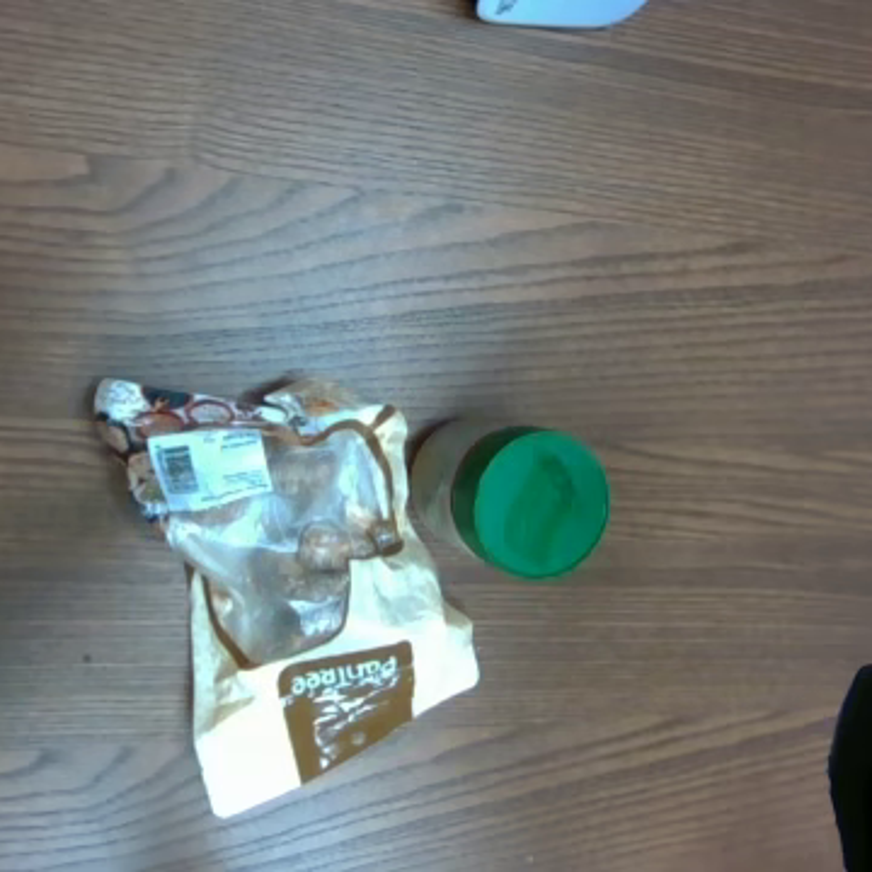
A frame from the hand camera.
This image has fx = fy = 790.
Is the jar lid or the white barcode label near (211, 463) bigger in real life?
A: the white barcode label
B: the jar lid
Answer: B
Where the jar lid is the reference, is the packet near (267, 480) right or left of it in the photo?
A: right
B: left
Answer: B
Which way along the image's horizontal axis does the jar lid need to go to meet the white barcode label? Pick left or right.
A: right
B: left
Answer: B
